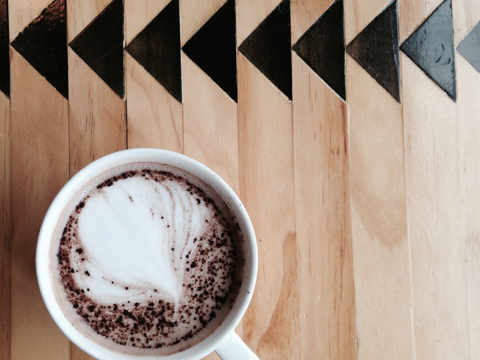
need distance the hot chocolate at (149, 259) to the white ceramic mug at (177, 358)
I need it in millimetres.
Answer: 47 millimetres
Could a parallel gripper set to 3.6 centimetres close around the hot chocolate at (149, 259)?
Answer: Nope
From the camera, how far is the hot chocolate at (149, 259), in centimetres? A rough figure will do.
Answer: 28 centimetres
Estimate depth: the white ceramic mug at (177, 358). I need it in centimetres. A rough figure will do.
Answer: 26 centimetres
